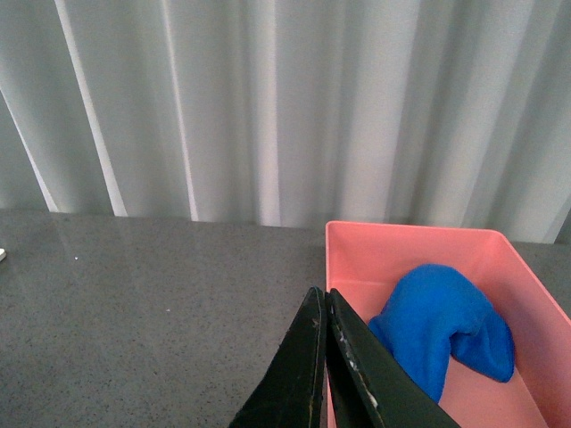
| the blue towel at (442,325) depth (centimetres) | 37.9 |
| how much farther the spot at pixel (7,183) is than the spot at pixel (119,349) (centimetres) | 27.5 |
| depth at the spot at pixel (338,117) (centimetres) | 58.8 |
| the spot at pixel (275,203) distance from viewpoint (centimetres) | 66.2 |
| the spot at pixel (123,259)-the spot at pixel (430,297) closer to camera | spot at pixel (430,297) |
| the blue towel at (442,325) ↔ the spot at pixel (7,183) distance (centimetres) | 82.6 |
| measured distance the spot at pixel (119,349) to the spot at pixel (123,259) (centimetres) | 19.1 |
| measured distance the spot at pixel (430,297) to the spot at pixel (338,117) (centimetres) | 32.4 |
